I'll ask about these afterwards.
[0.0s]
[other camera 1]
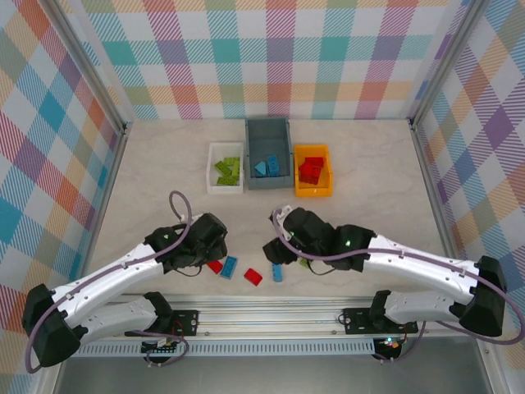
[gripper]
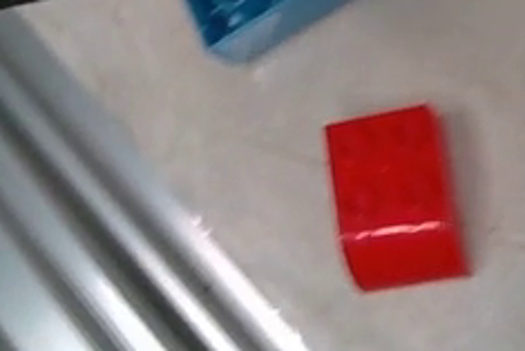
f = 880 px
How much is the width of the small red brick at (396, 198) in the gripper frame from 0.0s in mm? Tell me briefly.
Close to 33 mm.
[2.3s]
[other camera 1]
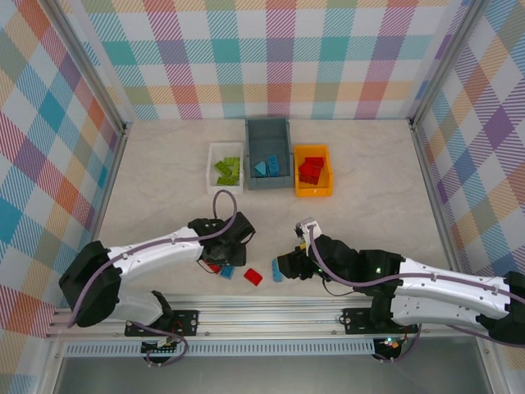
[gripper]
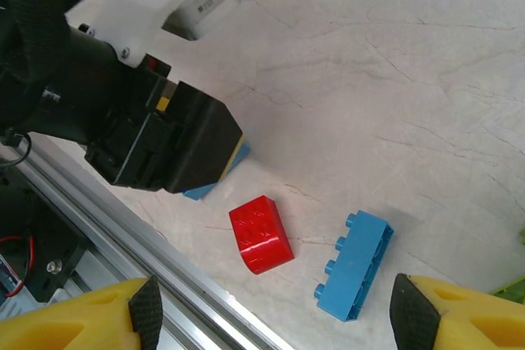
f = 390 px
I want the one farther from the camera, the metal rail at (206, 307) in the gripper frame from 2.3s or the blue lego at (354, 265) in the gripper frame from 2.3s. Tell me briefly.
Farther: the metal rail
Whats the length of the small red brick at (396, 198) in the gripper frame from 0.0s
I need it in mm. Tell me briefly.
Estimated 49 mm.
